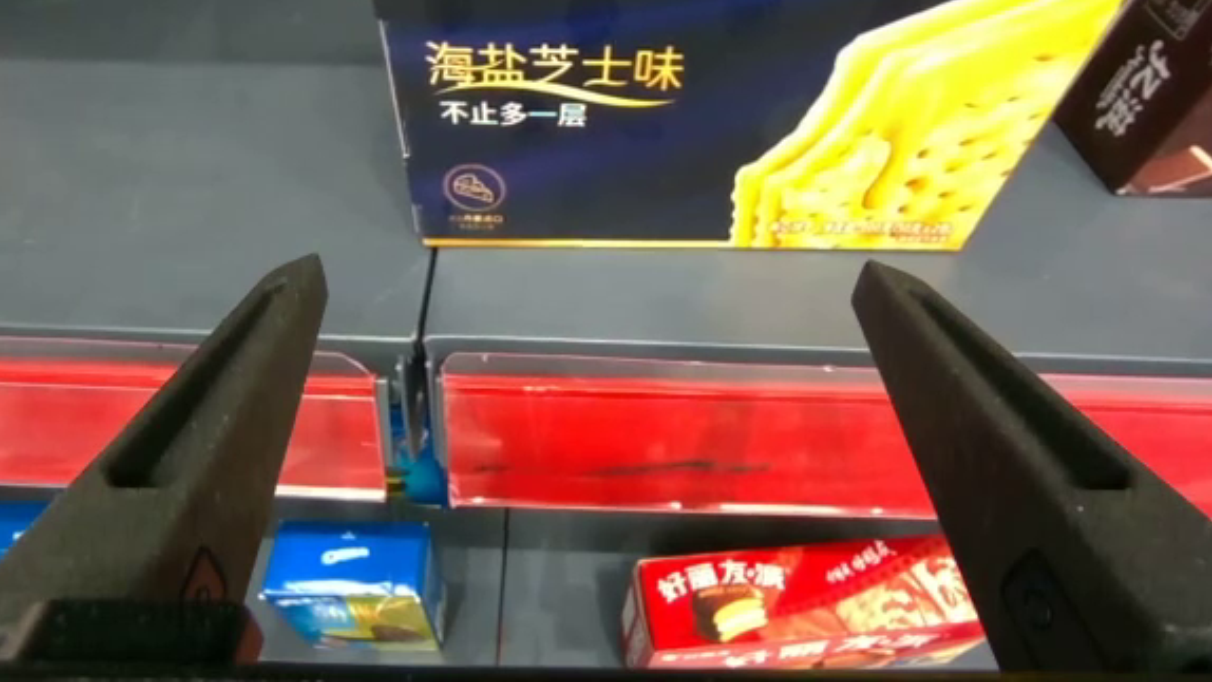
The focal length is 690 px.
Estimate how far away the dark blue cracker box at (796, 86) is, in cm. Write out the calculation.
Real span: about 16.3 cm
Endpoints: (391, 86), (1069, 86)
Apparent span = 1069 - 391 = 678 px
Distance from the camera = focal length * real span / apparent span = 690 * 16.3 / 678 = 16.6 cm
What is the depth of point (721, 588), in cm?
41.7
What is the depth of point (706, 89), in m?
0.166
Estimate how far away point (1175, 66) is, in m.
0.199
